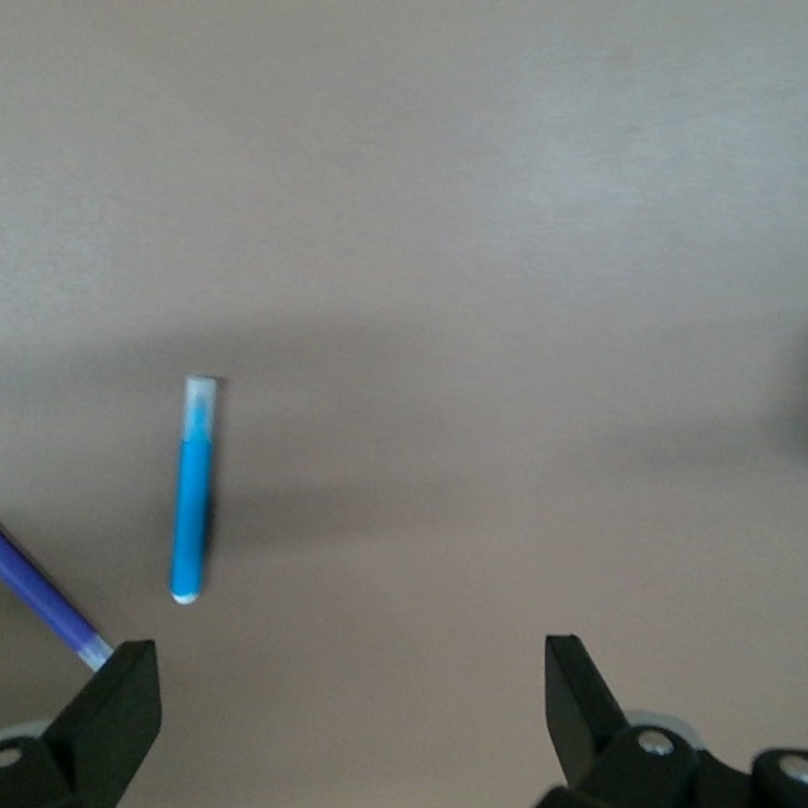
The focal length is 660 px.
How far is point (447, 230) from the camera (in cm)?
34.1
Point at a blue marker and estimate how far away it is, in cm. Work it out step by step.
Pixel: (194, 474)
Edges: (186, 603), (201, 376)
Span in the image = √((201 − 186)² + (603 − 376)²) = 227 px
True span ≈ 13.2 cm
Distance = focal length × true span / span in the image = 660 × 13.2 / 227 = 38.4 cm
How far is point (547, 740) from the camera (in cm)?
40.6
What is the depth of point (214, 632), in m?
0.397
